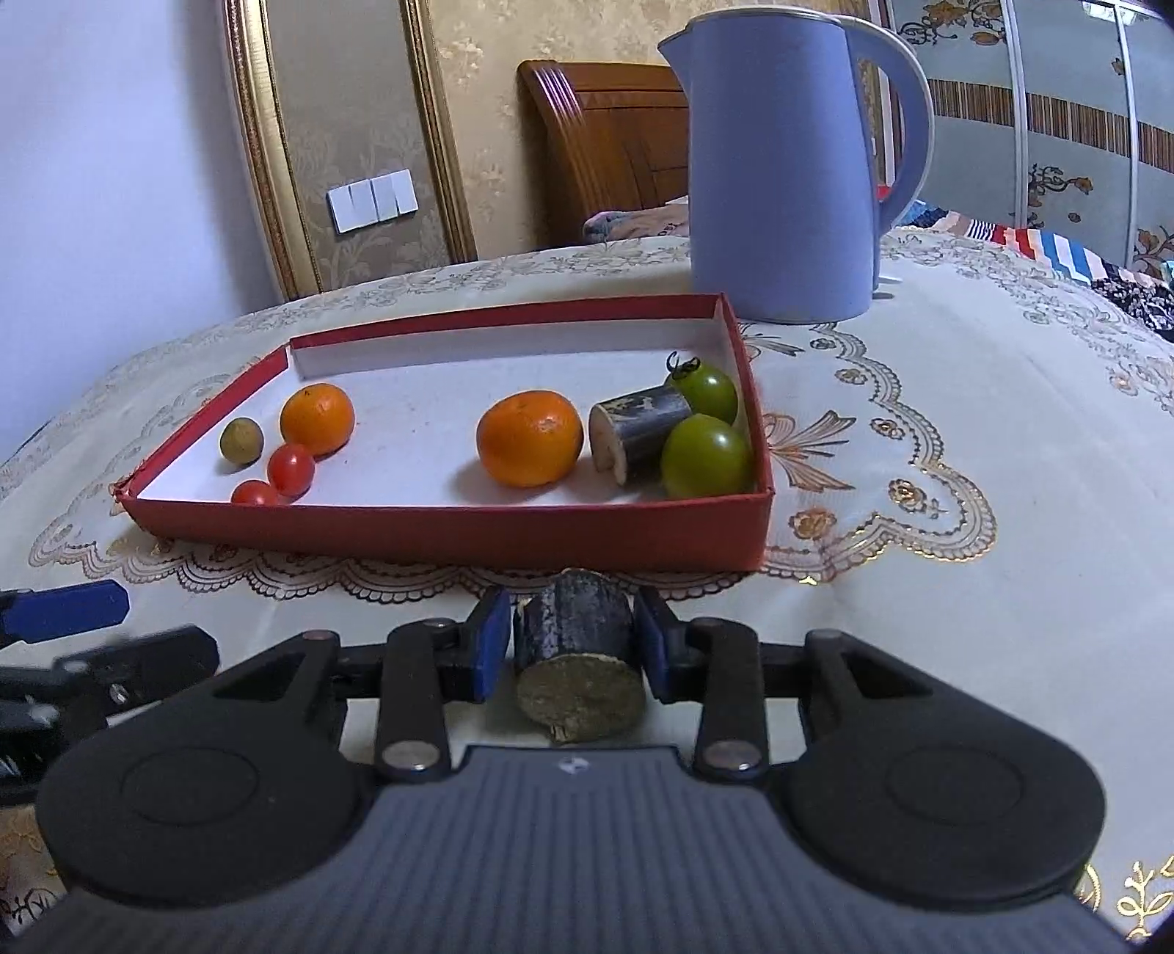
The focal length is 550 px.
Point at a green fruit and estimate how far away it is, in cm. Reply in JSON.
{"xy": [703, 385], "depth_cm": 21.8}
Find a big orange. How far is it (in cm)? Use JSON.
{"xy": [532, 435], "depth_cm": 21.2}
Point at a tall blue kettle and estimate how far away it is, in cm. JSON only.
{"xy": [789, 223], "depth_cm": 32.0}
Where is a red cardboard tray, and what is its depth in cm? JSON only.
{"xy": [405, 492], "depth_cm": 24.2}
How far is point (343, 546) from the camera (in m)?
0.200
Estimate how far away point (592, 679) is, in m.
0.112
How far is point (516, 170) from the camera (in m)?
1.112
